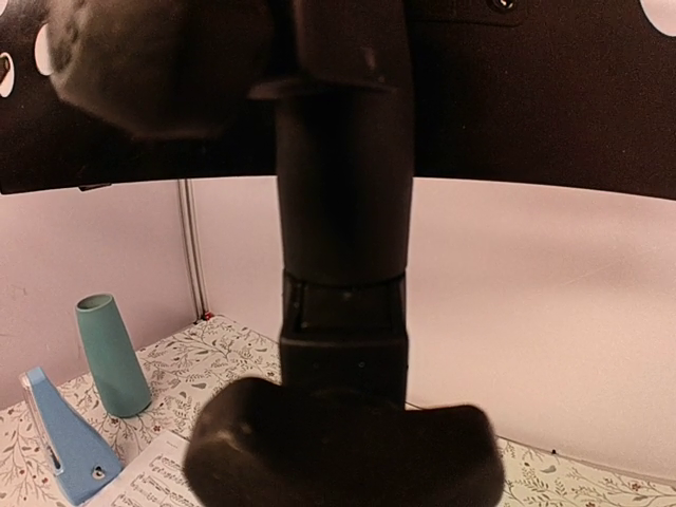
How much distance separates the camera from pixel <64, 360>? Measure in metres. No need to be exact. Tell me briefly.

Close to 0.63m.

How far is pixel <160, 281> located from pixel <108, 205>? Measure in metres. No need to be exact. Tell me briefly.

About 0.24m, straight-line.

From where the camera is, is pixel <612, 377> the more distant one compared to pixel <139, 310>?

No

Tell me how far into the scene pixel <108, 205> sits, measured from the camera. Measure in metres. No need to be exact. Tell me briefly.

Maybe 0.69m.

